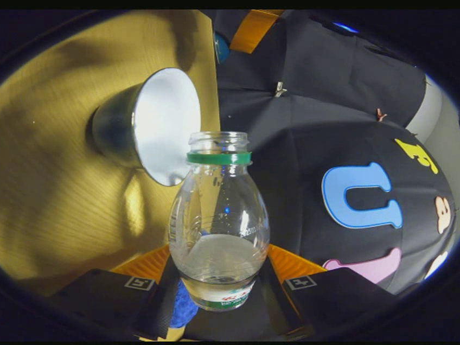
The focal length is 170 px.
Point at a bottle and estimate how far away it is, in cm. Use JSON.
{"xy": [218, 218], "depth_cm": 8.8}
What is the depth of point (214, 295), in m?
0.096
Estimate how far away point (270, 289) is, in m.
0.075
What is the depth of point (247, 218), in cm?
9.1
